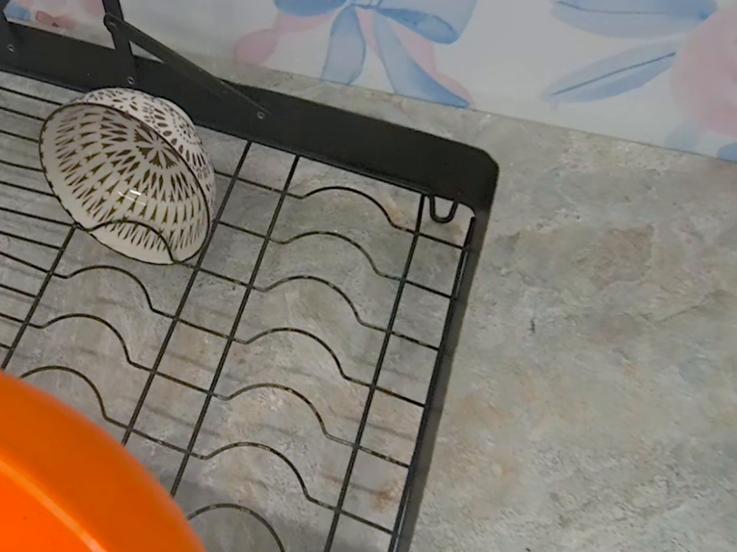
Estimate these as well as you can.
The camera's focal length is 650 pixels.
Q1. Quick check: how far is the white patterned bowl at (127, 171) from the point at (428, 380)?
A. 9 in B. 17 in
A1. A

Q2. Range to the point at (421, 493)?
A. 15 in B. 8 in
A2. A

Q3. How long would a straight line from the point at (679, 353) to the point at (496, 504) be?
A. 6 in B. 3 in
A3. A

